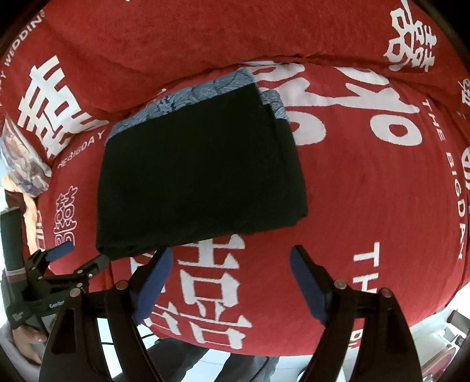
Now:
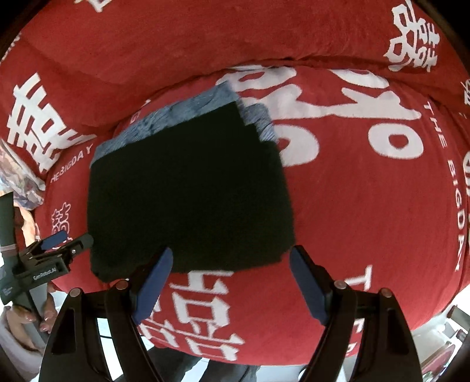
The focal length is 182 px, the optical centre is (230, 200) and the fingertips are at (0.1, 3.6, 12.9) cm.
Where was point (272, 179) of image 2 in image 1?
[285, 154]
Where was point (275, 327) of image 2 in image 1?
[284, 307]
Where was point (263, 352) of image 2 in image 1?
[270, 338]
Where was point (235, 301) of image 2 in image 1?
[245, 278]
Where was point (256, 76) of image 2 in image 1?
[268, 70]
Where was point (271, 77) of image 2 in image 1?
[282, 71]
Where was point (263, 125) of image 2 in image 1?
[277, 106]
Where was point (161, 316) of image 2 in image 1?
[165, 297]
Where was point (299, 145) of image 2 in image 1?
[308, 129]
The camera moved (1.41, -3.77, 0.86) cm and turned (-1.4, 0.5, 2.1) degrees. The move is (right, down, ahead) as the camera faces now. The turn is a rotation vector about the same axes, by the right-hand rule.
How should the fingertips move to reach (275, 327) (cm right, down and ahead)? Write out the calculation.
Same point in image 1: (284, 307)
Lens distortion: too large to triangulate
Depth by eye ≈ 18.9 cm
Right of the camera ≈ 5.8 cm
Down from the camera ≈ 16.5 cm
Offset = (right, down, depth) - fingertips = (5.8, 16.5, 18.9) - (0.1, 3.6, 12.9) = (5.7, 12.9, 6.0) cm
Would closing now pinch that exact spot? no
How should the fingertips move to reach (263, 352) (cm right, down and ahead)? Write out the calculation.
Same point in image 1: (270, 338)
Lens distortion: too large to triangulate
Depth by eye ≈ 19.6 cm
Right of the camera ≈ 4.8 cm
Down from the camera ≈ 22.6 cm
Offset = (right, down, depth) - fingertips = (4.8, 22.6, 19.6) - (0.1, 3.6, 12.9) = (4.7, 19.0, 6.7) cm
Would closing now pinch that exact spot? no
